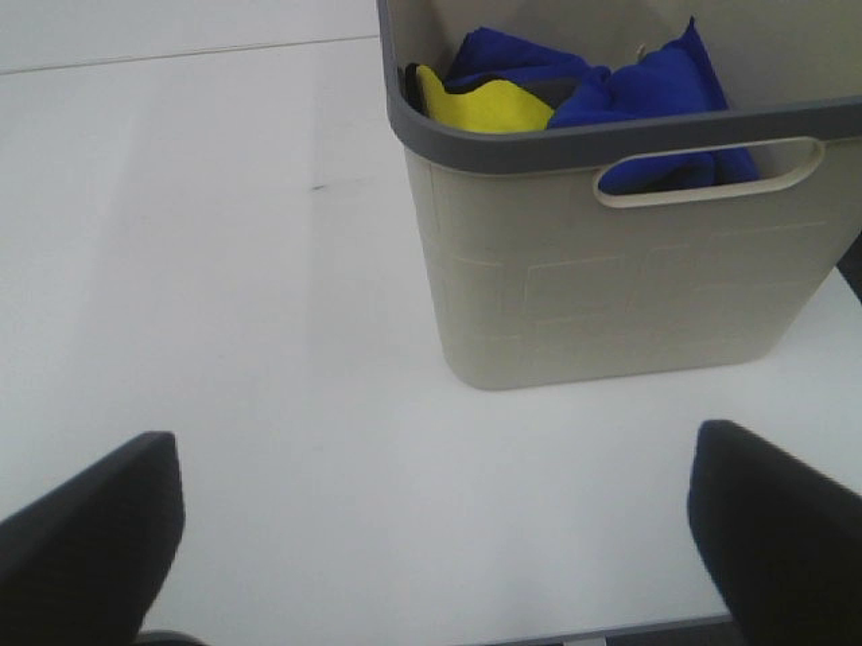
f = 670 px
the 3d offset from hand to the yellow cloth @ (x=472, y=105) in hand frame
Right: 4.0 cm, up: 2.7 cm, forward: 43.3 cm
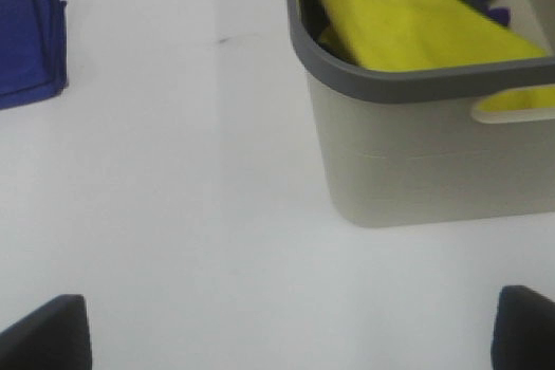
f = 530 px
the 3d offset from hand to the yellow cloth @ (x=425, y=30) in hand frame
Right: 11.3 cm, up: 4.2 cm, forward: 32.5 cm
